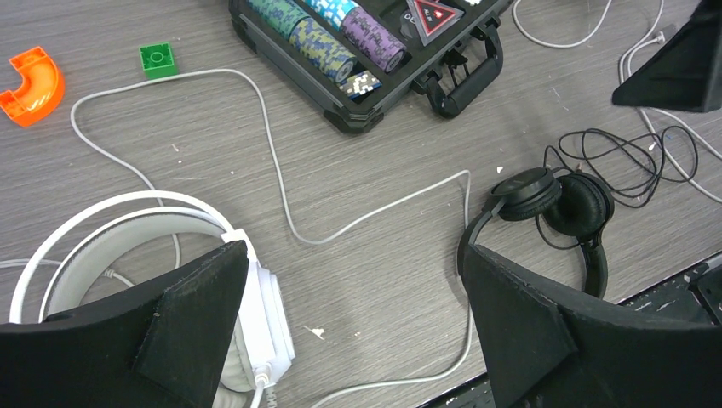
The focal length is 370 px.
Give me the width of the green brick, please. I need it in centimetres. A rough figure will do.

about 3 cm

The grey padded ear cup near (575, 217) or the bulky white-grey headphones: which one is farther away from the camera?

the grey padded ear cup

